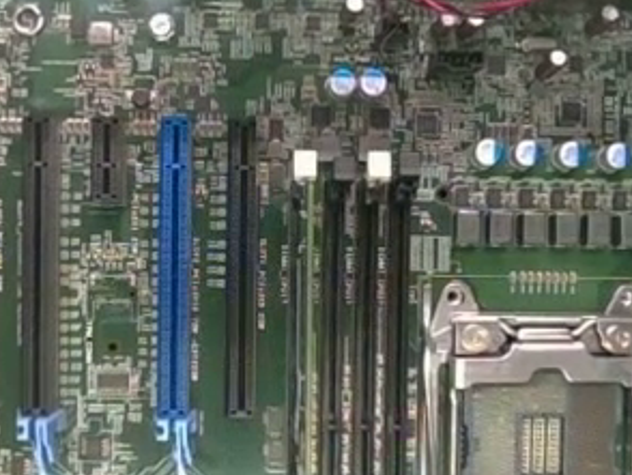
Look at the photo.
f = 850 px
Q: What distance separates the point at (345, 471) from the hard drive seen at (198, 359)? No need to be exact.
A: I can't spot any hard drive.
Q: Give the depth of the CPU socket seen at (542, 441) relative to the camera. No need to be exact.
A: 27 cm from the camera.
